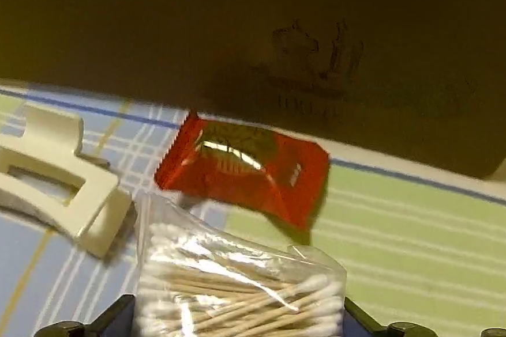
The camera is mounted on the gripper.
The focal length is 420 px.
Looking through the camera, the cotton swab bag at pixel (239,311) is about 4.6 in away.
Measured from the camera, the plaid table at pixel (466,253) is 6.5 in away.
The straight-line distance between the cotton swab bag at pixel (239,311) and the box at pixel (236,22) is 4.2 in.
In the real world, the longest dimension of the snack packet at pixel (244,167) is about 2.6 in.
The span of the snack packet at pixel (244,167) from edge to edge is 1.3 in.
